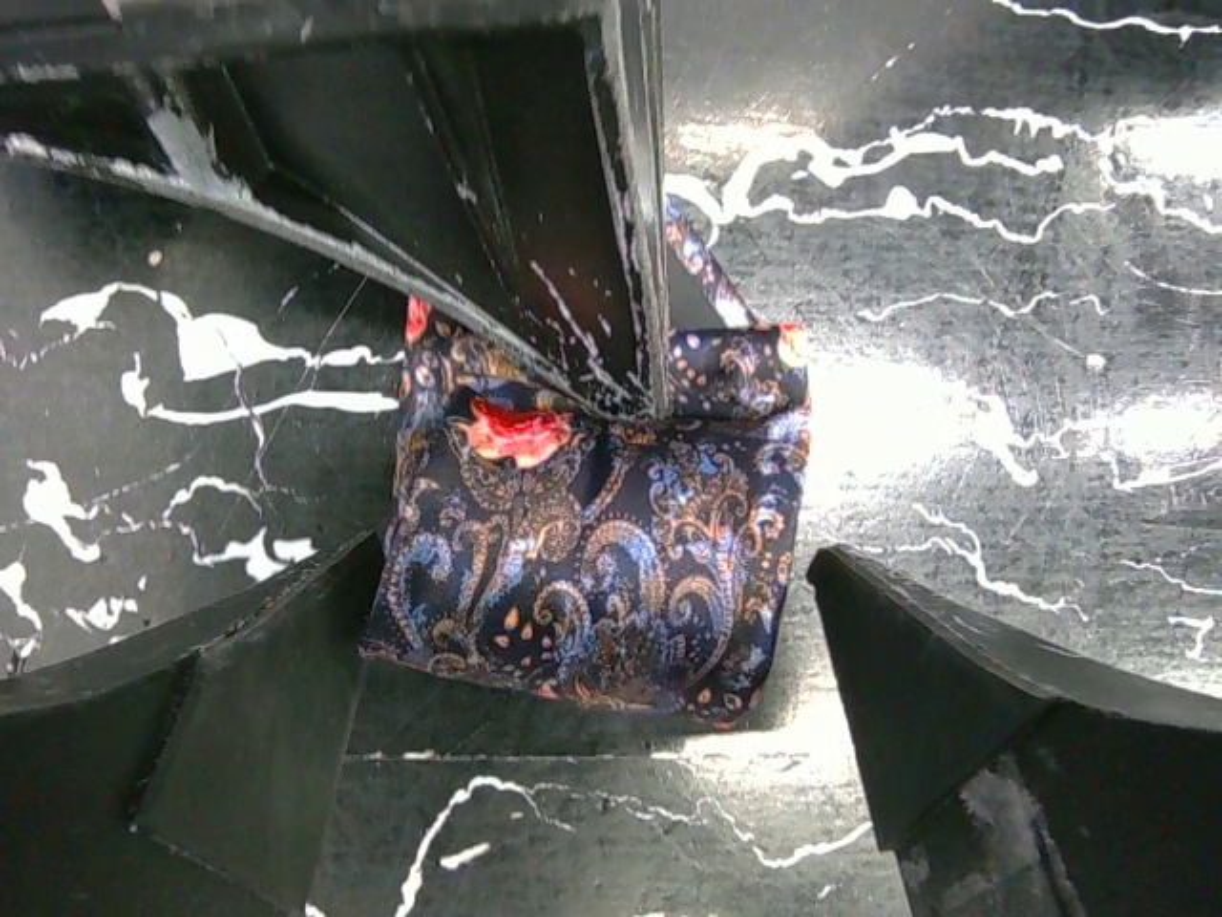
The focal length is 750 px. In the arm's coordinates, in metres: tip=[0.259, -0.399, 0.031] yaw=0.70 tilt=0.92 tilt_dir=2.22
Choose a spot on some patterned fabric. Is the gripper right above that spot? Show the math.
Patterned fabric: pixel (579, 558)
Spot straight below the gripper: (604, 562)
Error right in the image: about -0.006 m
Error up in the image: about 0.002 m
Image right, in the arm's axes = (cos(yaw), sin(yaw)) = (cos(0.70), sin(0.70)) = (0.765, 0.644)
Image up, in the arm's axes = (-sin(yaw), cos(yaw)) = (-0.644, 0.765)
Move = error right * image right + error up * image up = -0.006 * (0.765, 0.644) + 0.002 * (-0.644, 0.765) = (-0.006, -0.002) m
New position = tip + move = (0.259, -0.399) + (-0.006, -0.002) = (0.253, -0.401) m
Length of the move = sqrt((-0.006)^2 + (-0.002)^2) = 0.006 m
Lined up (within 0.02 m)? 0.006 < 0.02, so yes
